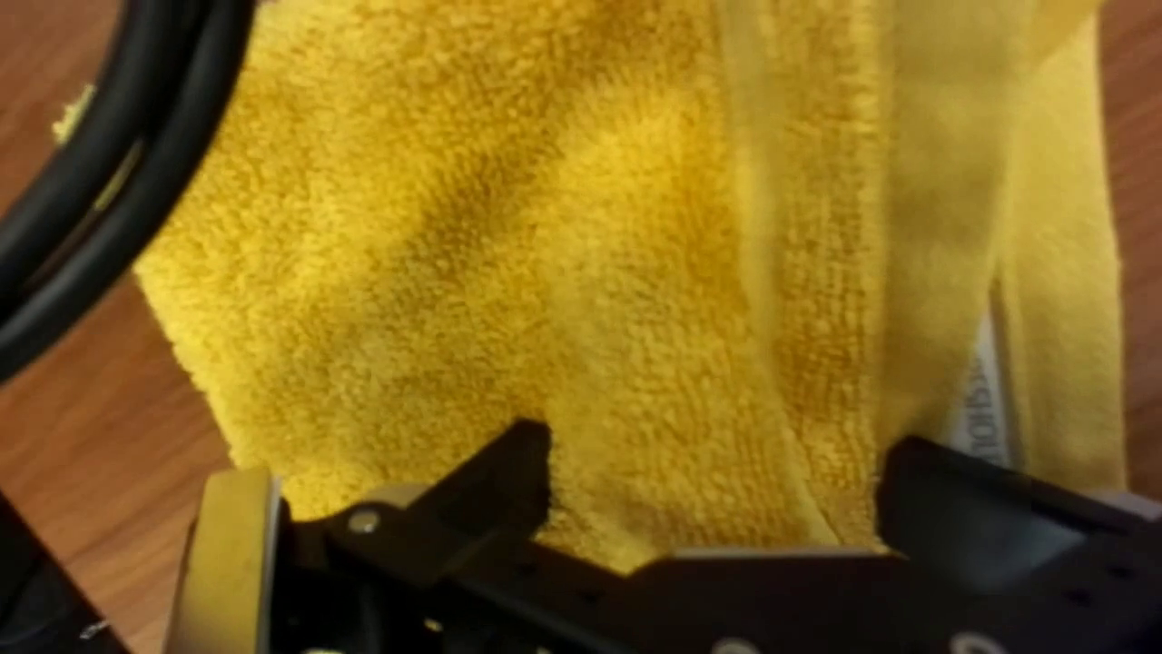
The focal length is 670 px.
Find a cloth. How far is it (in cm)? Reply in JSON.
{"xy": [545, 272], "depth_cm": 13.9}
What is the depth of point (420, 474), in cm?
15.3
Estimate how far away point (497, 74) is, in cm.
13.0
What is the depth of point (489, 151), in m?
0.134
